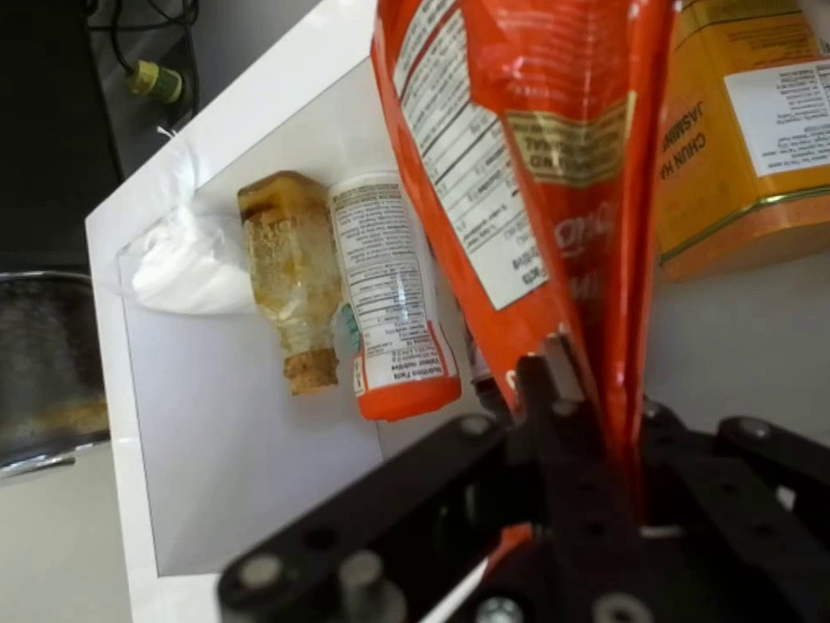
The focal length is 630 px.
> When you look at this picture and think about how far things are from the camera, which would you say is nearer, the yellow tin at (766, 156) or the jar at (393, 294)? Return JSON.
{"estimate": "yellow tin"}
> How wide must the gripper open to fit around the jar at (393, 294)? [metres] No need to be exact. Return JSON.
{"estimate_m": 0.05}
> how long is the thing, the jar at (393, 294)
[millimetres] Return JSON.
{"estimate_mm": 144}
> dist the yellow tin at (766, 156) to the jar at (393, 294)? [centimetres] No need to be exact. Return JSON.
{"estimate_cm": 20}
